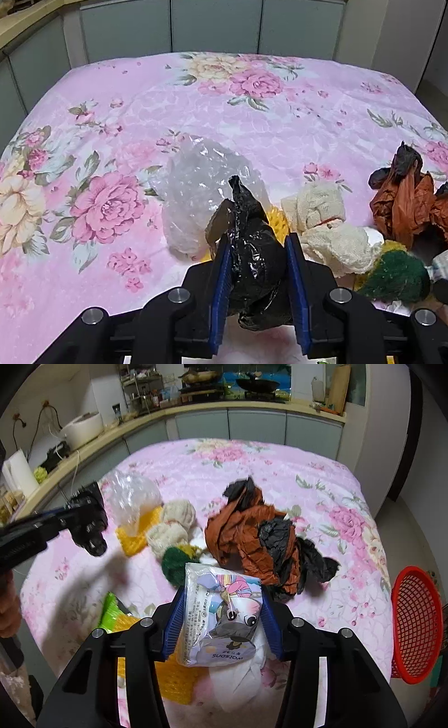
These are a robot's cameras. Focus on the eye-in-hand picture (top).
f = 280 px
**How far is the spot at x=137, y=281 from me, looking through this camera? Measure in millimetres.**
Approximately 199 mm.

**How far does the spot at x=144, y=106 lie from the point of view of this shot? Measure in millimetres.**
Approximately 350 mm.

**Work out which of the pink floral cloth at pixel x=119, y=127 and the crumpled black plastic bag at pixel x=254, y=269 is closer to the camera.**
The crumpled black plastic bag.

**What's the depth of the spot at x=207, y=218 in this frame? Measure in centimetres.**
Approximately 17 cm.

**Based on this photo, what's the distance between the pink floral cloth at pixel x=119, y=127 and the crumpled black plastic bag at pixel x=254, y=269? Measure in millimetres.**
Approximately 277 mm.

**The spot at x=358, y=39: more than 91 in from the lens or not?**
No.

